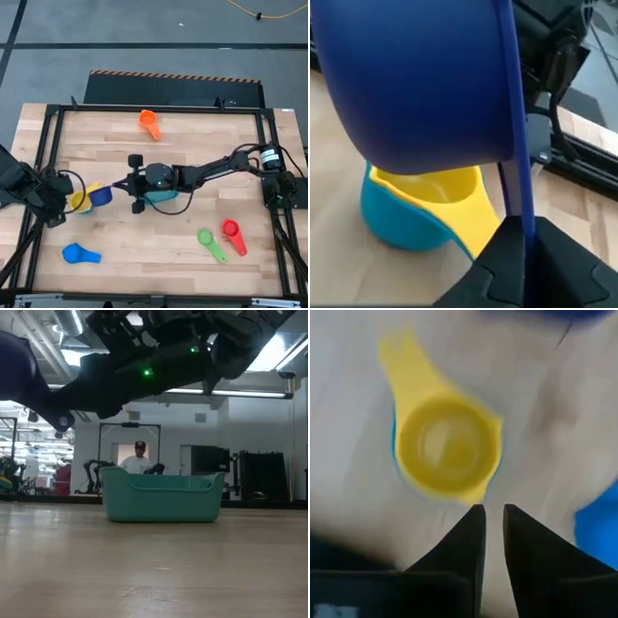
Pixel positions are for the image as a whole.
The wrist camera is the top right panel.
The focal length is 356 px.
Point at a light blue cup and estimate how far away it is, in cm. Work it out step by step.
Position in the image: (398, 220)
Edges: (361, 191), (432, 248)
Size in the image = √((432 − 361)² + (248 − 191)²) = 91 px
True size ≈ 6.4 cm
Distance = focal length × true size ÷ size in the image = 356 × 6.4 ÷ 91 = 25.0 cm
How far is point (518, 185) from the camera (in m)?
0.099
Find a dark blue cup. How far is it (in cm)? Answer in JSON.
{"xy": [416, 73], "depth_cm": 8.9}
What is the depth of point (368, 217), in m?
0.246
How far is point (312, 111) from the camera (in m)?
0.325
